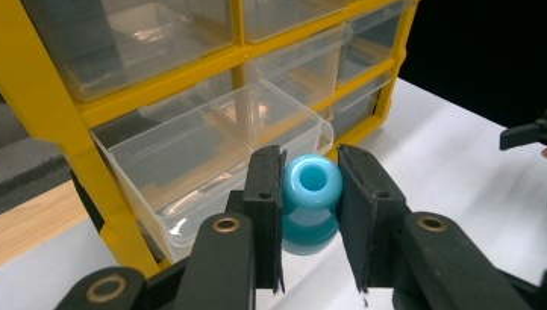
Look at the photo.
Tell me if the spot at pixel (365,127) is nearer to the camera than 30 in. yes
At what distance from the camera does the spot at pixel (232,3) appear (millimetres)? 218
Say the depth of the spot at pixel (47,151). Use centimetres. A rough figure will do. 133
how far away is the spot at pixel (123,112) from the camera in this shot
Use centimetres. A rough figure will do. 20
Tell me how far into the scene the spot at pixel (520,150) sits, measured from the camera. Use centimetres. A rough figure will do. 47
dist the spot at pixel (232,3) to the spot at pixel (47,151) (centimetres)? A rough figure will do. 143
